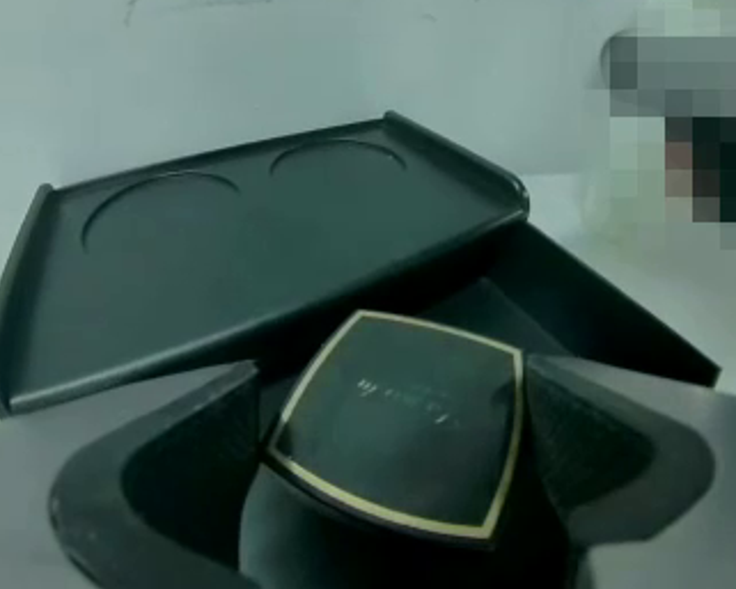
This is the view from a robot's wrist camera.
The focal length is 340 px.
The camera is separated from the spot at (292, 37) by 7.0 in.
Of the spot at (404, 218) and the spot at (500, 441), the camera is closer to the spot at (500, 441).
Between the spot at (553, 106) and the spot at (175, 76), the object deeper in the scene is the spot at (553, 106).
